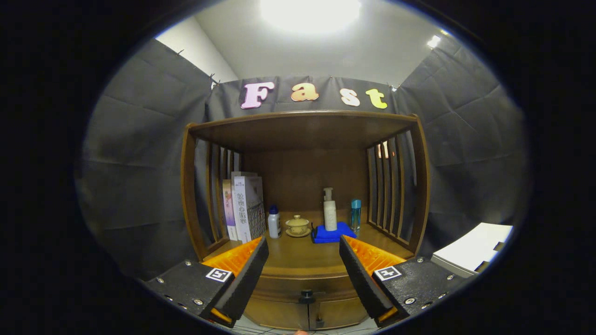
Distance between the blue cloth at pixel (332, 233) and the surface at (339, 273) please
20.8 centimeters
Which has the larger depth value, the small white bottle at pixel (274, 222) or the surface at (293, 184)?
the surface at (293, 184)
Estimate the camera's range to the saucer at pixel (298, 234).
48.0 centimeters
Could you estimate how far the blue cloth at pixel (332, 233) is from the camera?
46.1 centimeters
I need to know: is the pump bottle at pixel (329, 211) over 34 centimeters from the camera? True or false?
true
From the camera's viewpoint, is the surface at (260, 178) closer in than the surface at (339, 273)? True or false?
false
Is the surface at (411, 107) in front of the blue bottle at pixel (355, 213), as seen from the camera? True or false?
false
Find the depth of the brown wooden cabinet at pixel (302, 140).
45.5 centimeters
